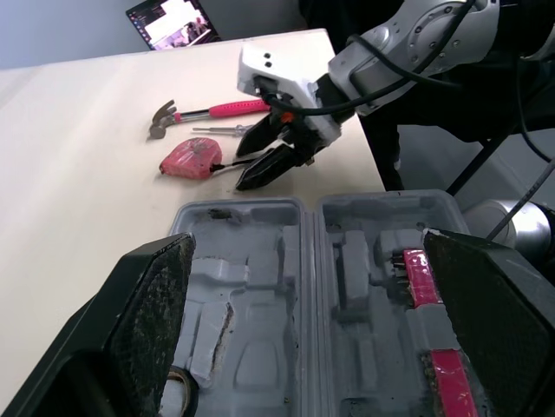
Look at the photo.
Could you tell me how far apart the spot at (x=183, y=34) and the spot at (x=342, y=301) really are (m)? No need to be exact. Roughly 0.92 meters in a straight line.
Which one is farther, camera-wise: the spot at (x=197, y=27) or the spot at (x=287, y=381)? The spot at (x=197, y=27), I'd say.
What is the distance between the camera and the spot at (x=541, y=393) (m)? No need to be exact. The depth is 0.06 meters.
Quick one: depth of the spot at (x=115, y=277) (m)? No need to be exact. Around 0.07 meters.
